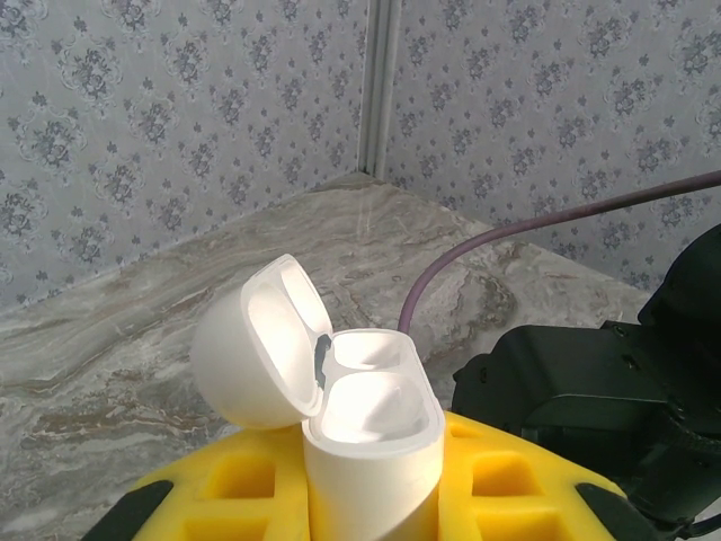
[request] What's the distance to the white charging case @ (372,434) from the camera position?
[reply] approximately 6.6 cm
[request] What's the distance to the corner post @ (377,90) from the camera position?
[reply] approximately 83.3 cm
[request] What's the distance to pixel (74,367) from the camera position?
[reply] approximately 43.6 cm
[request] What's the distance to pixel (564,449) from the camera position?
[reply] approximately 16.3 cm
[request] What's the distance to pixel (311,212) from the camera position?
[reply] approximately 73.0 cm
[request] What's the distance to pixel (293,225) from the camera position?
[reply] approximately 69.2 cm
